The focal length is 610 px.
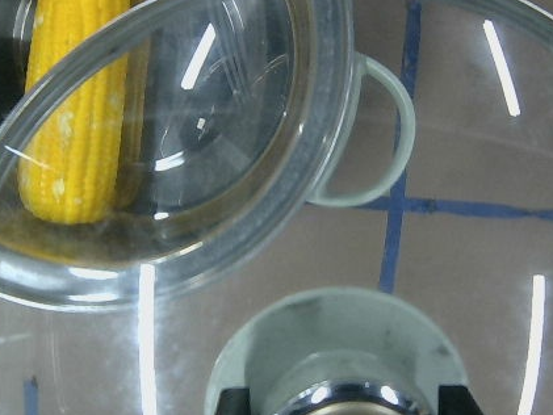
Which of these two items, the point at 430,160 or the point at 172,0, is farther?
the point at 430,160

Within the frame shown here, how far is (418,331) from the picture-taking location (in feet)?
0.510

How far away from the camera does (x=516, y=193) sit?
405 millimetres

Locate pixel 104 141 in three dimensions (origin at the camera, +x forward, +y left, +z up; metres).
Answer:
(0.321, 0.089, 0.035)

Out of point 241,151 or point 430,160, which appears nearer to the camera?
point 241,151

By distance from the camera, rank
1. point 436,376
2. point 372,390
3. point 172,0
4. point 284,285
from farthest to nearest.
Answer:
point 284,285, point 172,0, point 436,376, point 372,390

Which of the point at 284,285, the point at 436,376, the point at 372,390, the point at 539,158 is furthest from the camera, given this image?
the point at 284,285

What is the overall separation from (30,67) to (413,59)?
22.8 centimetres

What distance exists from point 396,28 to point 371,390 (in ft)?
0.998

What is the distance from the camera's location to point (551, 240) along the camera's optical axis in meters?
0.396

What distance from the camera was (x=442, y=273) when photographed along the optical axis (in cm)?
41.8

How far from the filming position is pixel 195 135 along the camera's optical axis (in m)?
0.342

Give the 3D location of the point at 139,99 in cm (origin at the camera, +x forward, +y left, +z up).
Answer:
(32.8, 7.3, 5.8)

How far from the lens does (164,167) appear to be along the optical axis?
1.116 feet

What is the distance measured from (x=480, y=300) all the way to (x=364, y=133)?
140 mm

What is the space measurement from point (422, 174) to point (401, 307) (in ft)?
0.865

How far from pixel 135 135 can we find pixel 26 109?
0.157 metres

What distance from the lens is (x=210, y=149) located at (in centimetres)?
33.6

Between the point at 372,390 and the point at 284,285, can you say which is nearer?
the point at 372,390

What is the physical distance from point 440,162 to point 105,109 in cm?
21.7

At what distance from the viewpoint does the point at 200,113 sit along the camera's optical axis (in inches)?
13.36

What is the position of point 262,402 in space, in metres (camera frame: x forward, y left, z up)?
(0.148, 0.003, -0.047)

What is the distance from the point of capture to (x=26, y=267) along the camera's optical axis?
0.973 feet
